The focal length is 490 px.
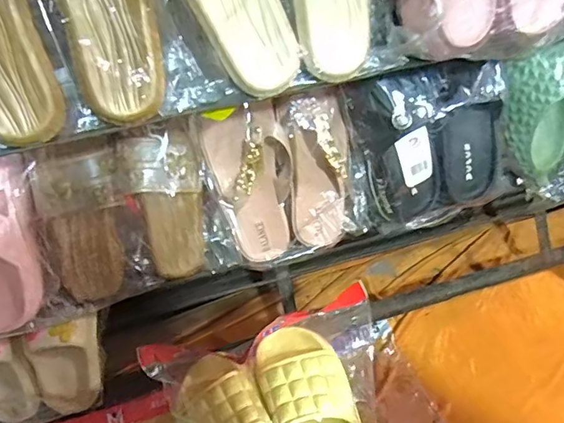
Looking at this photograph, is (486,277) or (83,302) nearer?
(83,302)

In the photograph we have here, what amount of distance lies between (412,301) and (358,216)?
0.316m

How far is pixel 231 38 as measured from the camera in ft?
1.491

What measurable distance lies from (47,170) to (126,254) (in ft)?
0.447

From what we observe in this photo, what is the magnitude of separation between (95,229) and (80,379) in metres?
0.286

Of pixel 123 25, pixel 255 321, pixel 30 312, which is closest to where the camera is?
pixel 123 25

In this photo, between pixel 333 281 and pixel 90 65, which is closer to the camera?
pixel 90 65

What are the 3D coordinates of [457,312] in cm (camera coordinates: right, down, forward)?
(34.4, 19.9, 96.6)

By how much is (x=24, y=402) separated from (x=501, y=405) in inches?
29.91

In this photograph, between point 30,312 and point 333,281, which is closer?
point 30,312

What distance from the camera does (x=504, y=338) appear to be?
922mm

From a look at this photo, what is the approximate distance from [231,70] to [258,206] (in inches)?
7.78

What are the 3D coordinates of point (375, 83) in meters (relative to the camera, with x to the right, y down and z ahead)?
(0.107, -0.145, 0.560)

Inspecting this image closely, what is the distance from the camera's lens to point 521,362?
88.8cm

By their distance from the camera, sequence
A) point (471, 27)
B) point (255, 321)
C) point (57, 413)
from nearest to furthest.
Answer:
point (471, 27)
point (57, 413)
point (255, 321)

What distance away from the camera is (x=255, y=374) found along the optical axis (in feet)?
2.087

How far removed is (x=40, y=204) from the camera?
0.554m

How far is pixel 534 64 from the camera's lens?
0.609 metres

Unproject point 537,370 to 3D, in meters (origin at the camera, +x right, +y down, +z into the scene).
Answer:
(0.457, 0.285, 0.880)

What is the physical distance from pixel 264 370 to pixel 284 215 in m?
0.192

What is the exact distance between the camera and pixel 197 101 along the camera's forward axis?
18.72 inches

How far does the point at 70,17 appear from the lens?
41.8 cm

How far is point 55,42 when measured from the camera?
440 mm
